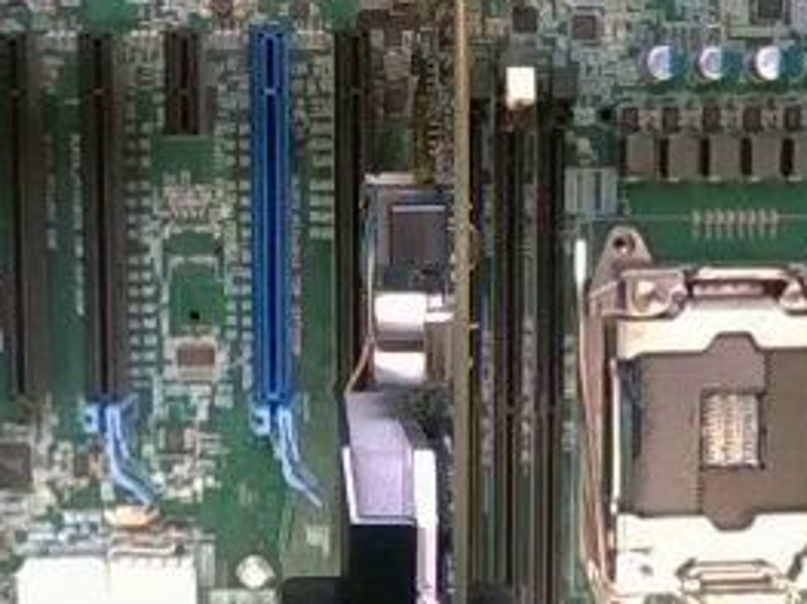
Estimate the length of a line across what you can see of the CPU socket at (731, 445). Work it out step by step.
True size ≈ 8.2 cm
Edge pixels: (731, 268), (731, 590)
Size in pixels = 590 - 268 = 322 px
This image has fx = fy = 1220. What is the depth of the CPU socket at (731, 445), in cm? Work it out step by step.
Depth = focal length * true size / size in pixels = 1220 * 8.2 / 322 = 31.1 cm
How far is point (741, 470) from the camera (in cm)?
30.4
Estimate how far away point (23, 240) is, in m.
0.294
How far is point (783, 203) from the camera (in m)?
0.300
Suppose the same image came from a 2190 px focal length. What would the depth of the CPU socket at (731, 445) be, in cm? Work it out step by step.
Depth = focal length * true size / size in pixels = 2190 * 8.2 / 322 = 55.8 cm
